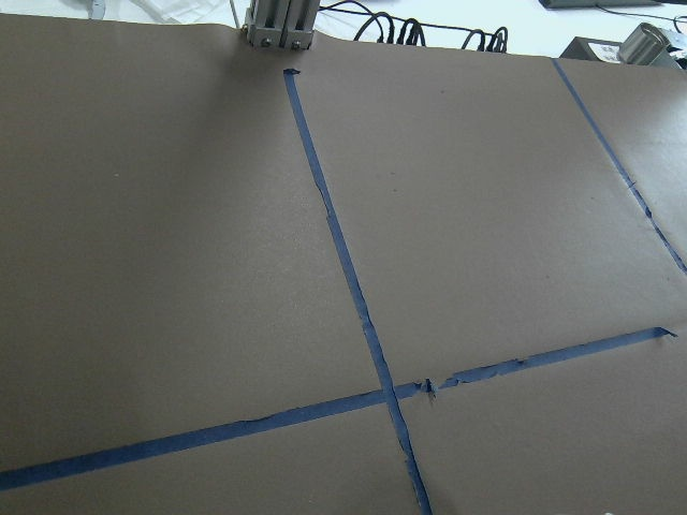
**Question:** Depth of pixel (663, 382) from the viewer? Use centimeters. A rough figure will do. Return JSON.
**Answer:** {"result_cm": 46}

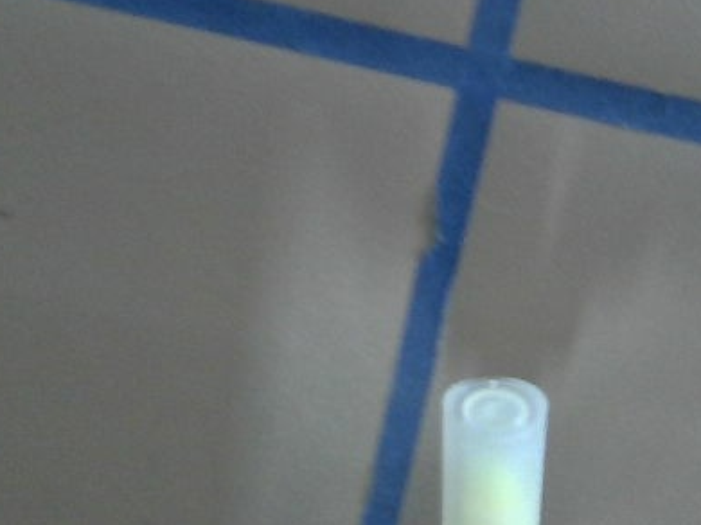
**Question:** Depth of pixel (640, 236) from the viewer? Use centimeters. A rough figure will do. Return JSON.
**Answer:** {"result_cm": 20}

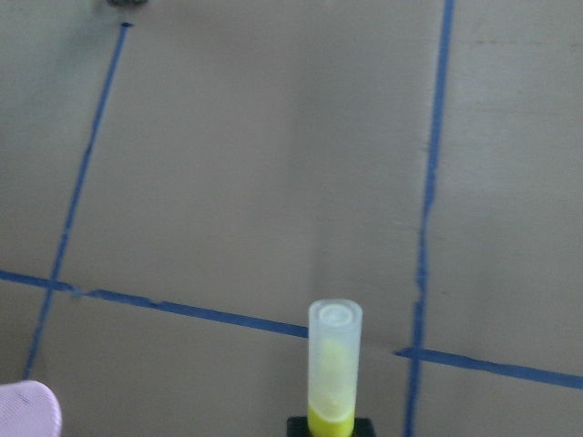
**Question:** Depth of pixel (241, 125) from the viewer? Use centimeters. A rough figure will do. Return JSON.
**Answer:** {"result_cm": 48}

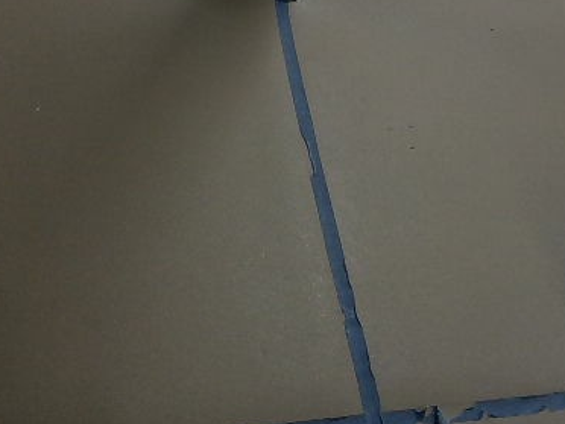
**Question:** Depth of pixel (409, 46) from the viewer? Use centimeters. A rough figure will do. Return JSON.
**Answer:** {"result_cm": 55}

